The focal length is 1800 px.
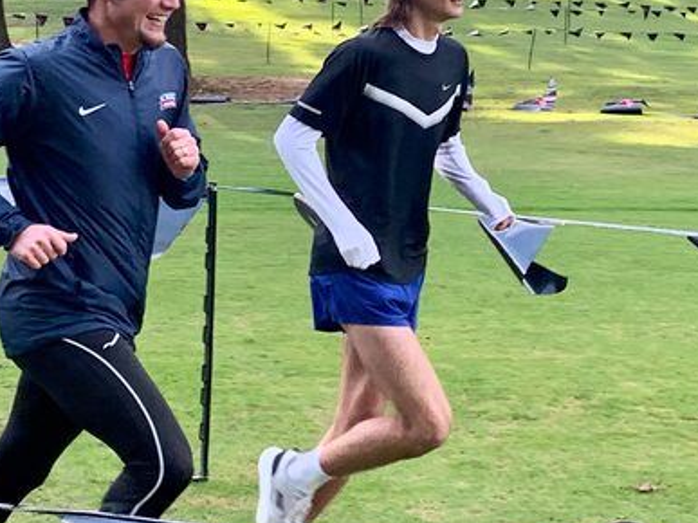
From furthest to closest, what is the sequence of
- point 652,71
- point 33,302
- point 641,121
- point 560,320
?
point 652,71
point 641,121
point 560,320
point 33,302

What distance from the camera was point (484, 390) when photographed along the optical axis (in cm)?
766

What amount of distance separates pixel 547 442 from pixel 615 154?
11804mm

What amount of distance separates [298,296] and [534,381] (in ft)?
7.57

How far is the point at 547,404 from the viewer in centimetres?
740

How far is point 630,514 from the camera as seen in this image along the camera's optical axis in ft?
19.2

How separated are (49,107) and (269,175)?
11644 mm

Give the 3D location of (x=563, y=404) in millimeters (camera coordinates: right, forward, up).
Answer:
(880, 7410, -587)

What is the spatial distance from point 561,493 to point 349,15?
35.3 m

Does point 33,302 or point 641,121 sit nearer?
point 33,302

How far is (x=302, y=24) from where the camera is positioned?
38.9 m

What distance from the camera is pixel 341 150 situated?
491 cm

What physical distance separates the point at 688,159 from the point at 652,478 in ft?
38.7

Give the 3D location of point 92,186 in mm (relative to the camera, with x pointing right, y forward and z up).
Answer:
(-598, 4215, 175)

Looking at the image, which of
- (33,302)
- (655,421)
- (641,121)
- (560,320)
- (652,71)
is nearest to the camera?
(33,302)

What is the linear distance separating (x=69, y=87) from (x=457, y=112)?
1.33m

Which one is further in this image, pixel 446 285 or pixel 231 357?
pixel 446 285

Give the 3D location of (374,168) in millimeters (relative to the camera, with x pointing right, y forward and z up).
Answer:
(69, 4884, 252)

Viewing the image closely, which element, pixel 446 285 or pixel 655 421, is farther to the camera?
pixel 446 285

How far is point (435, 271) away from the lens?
10741 millimetres

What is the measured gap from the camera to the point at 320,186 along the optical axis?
4769 mm

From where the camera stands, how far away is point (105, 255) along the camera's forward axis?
4243mm

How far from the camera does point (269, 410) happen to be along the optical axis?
7.27 meters
